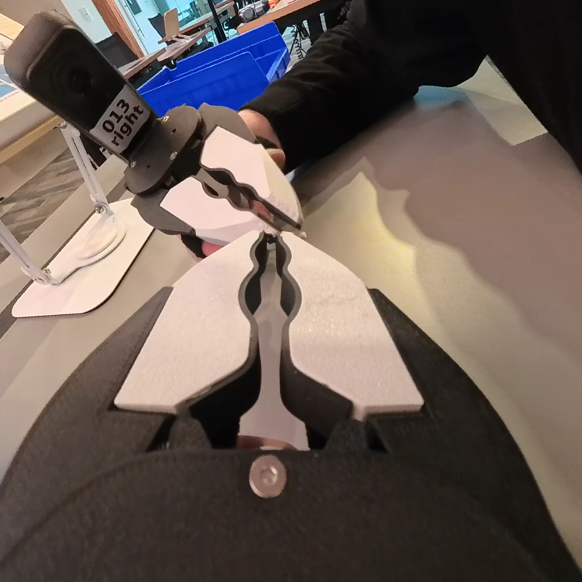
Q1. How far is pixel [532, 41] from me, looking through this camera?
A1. 21.6 centimetres

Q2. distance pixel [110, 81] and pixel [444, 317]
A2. 25.5 centimetres

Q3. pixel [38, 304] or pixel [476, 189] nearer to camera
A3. Pixel [476, 189]

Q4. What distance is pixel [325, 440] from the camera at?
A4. 18.3 centimetres

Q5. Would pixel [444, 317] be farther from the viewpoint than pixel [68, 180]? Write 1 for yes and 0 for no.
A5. 0

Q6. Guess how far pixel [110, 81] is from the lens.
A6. 17.2 centimetres

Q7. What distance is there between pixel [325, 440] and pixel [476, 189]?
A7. 23.2 centimetres

